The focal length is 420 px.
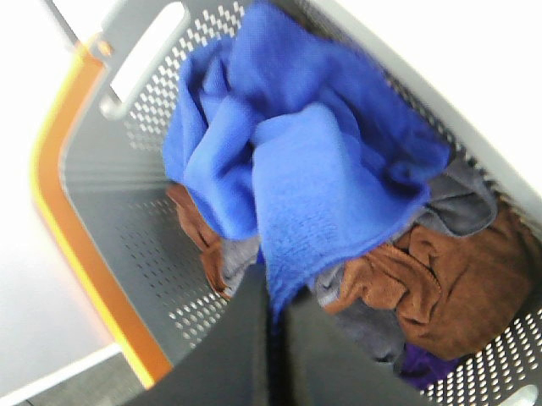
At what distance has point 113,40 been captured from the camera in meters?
0.339

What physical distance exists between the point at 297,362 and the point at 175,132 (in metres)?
0.339

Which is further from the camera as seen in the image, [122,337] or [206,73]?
[206,73]

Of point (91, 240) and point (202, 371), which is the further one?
point (91, 240)

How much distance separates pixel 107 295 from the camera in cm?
33.3

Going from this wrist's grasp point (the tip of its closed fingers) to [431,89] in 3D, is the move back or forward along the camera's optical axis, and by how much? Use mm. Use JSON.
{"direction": "forward", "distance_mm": 117}

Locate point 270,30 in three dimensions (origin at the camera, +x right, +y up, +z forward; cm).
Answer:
(0.1, 12.3, 33.4)

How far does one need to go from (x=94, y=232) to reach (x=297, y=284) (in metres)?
0.319

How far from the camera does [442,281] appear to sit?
1.185 ft

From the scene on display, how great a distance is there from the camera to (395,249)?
0.378 metres

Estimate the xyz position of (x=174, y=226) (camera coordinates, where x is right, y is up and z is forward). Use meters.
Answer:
(-0.103, -0.045, 0.454)

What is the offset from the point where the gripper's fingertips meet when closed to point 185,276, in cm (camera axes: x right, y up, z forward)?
(-8.2, -5.8, 28.9)

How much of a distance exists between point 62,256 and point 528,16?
0.442 m

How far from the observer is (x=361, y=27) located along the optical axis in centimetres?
25.6

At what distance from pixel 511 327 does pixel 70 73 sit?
0.406m

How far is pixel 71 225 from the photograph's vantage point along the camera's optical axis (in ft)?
1.184

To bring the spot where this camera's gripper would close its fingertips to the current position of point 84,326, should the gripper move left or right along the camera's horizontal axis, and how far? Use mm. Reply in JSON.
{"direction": "left", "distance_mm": 136}

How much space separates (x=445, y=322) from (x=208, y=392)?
0.339 meters

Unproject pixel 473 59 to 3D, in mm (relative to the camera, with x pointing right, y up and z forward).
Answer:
(184, 113, 380)

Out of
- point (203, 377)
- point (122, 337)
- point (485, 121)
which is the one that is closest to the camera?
point (203, 377)

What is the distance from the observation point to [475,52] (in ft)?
1.247

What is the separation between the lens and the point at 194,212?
45.7cm

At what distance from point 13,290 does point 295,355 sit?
0.288 meters

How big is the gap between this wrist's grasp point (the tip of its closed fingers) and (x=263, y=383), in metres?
0.056

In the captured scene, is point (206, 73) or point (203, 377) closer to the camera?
point (203, 377)

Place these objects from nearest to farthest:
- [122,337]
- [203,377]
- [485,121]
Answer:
[203,377]
[122,337]
[485,121]

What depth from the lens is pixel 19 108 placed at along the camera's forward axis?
0.453 meters
